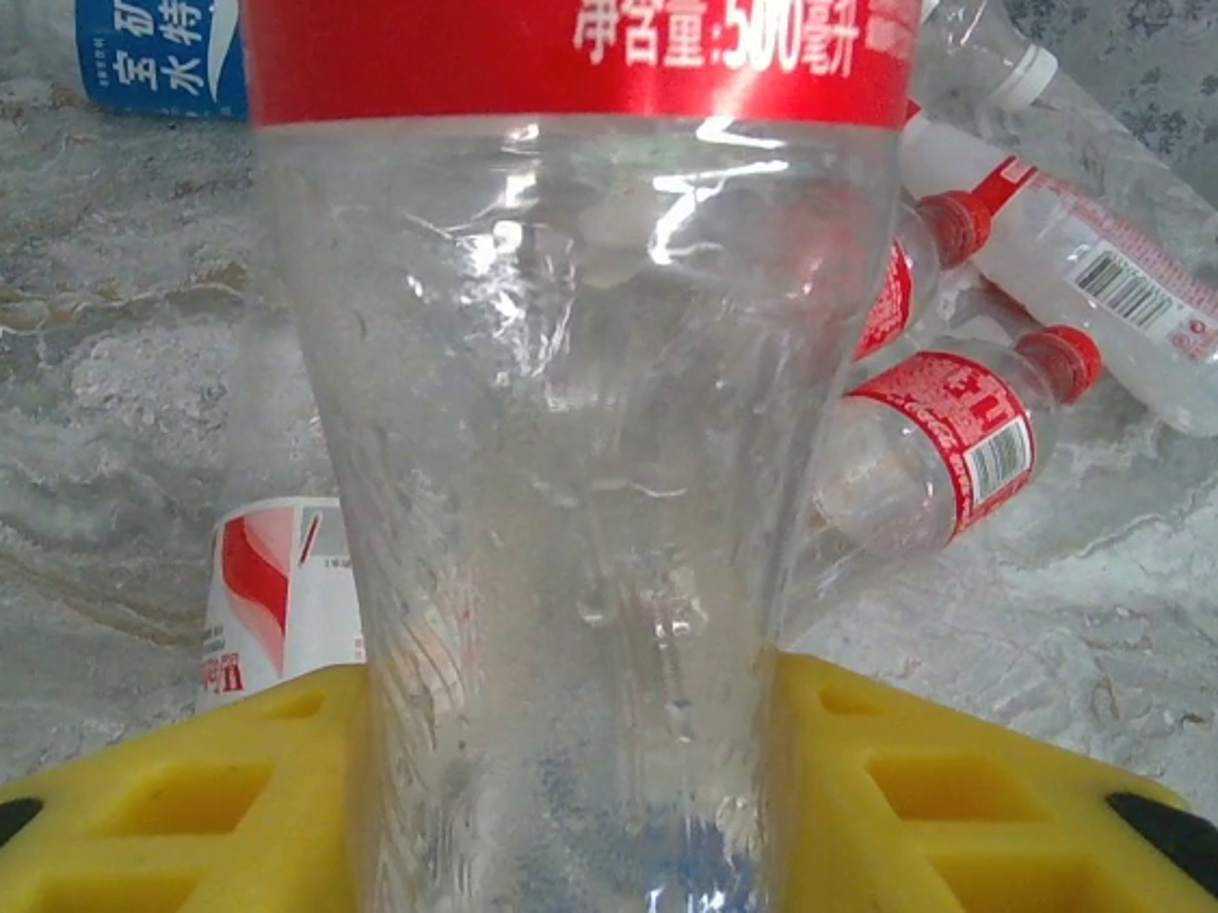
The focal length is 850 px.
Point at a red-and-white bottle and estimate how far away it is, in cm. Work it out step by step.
Pixel: (946, 435)
Edges: (907, 359), (1006, 498)
Size in pixels = √((1006 − 907)² + (498 − 359)²) = 171 px
Actual size ≈ 5.7 cm
Depth = focal length × actual size ÷ size in pixels = 850 × 5.7 ÷ 171 = 28.3 cm
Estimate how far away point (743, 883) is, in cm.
7.7
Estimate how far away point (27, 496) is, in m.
0.240
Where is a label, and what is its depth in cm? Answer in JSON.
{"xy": [159, 37], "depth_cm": 26.2}
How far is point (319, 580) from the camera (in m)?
0.192
